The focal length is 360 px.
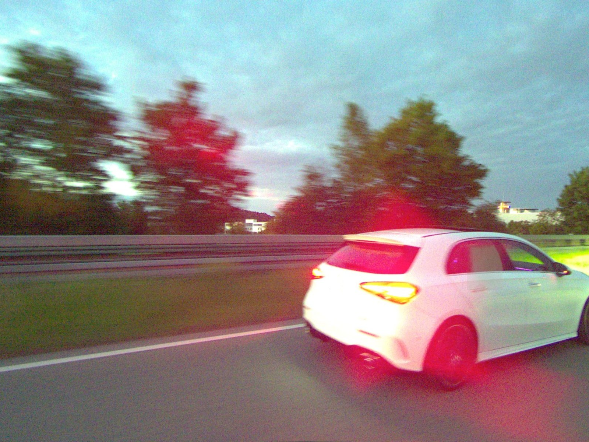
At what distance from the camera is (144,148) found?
21.9 meters

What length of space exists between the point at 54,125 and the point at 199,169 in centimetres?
648

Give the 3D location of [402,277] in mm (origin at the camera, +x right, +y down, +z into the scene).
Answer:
(1023, 513, 3385)

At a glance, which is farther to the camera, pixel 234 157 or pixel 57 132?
pixel 234 157

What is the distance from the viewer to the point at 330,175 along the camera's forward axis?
78.5 feet

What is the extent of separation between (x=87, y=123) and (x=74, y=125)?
0.77 metres

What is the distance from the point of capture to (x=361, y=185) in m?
26.8

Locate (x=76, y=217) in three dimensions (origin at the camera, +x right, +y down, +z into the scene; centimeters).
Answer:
(-1028, -14, 1763)

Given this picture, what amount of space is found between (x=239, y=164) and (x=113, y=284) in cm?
1621

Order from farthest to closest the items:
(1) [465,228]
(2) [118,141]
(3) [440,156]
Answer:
(1) [465,228]
(3) [440,156]
(2) [118,141]

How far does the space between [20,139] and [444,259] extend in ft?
73.0

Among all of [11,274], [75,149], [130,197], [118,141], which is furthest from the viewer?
[130,197]

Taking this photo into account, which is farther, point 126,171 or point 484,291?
point 126,171

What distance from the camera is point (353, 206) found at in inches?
995

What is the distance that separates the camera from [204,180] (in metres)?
19.6

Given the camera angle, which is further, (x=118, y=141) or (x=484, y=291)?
(x=118, y=141)

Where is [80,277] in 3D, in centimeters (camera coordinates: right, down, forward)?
(-380, 97, 662)

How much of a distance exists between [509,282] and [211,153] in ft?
56.8

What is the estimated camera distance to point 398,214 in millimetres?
27758

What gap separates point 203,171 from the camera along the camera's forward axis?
20002 mm

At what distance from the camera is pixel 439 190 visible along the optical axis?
96.4 ft

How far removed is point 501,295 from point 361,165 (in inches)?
964

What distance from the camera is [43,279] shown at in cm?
652
